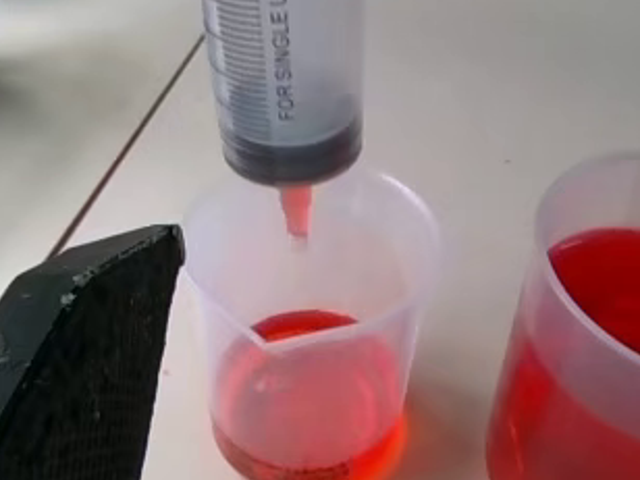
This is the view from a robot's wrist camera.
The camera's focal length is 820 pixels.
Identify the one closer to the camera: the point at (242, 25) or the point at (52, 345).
Pretty sure it's the point at (52, 345).
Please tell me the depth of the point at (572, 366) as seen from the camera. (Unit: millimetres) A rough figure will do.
It's 199 mm away.
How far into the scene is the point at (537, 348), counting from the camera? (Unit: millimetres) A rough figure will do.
About 215 mm.
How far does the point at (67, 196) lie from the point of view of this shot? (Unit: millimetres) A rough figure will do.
Roughly 374 mm.
